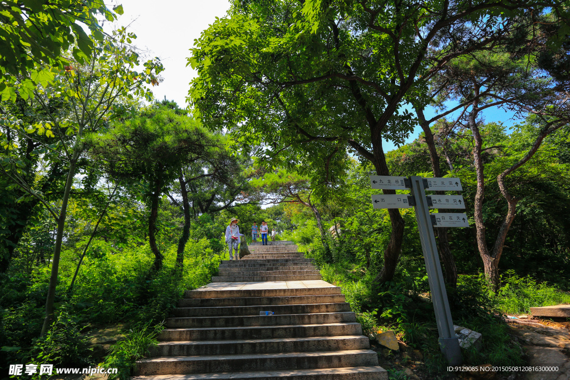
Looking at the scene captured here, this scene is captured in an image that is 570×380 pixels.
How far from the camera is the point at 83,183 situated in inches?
272

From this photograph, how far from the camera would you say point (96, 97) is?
6047mm

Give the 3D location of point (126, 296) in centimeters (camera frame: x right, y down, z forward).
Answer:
(-344, 231, 593)

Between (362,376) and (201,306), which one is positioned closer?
(362,376)

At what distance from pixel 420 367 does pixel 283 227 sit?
42555 mm

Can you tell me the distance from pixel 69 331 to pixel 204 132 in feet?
17.3

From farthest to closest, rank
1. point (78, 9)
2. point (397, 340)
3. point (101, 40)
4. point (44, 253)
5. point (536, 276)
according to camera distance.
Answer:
point (536, 276) > point (44, 253) > point (397, 340) > point (78, 9) > point (101, 40)

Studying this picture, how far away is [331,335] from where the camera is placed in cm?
519

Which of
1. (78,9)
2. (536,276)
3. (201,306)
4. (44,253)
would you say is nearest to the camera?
(78,9)

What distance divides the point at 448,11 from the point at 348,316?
6.79 m

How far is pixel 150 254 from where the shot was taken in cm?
851

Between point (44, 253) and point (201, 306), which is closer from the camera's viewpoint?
point (201, 306)

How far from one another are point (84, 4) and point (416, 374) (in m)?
6.82

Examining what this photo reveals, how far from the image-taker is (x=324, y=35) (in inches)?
207

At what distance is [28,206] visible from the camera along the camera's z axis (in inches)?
277

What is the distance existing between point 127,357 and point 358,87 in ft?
23.1

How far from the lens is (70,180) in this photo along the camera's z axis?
482 centimetres

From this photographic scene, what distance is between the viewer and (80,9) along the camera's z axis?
297 cm

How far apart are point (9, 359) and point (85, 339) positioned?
3.34 ft

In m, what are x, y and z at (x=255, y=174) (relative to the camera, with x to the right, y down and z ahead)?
(-1.94, -1.02, 17.88)

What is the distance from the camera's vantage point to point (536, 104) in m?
8.16

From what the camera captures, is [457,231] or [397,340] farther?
[457,231]

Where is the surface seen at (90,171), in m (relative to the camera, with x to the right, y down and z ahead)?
(-4.98, -0.48, 7.01)
